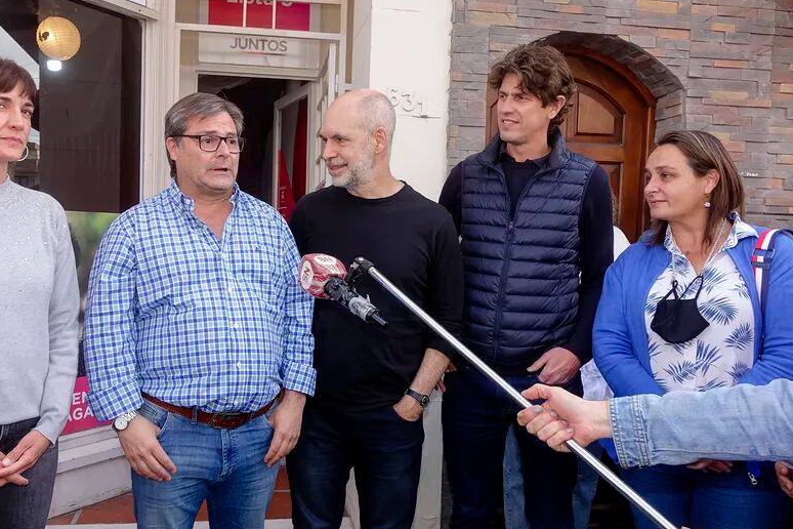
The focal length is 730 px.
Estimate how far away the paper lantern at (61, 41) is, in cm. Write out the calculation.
Edge pixels: (35, 38), (81, 38)
Actual size ≈ 28.1 cm
Size in the image = 81 − 35 = 46 px
Distance = focal length × actual size / size in the image = 730 × 28.1 / 46 = 445.9 cm
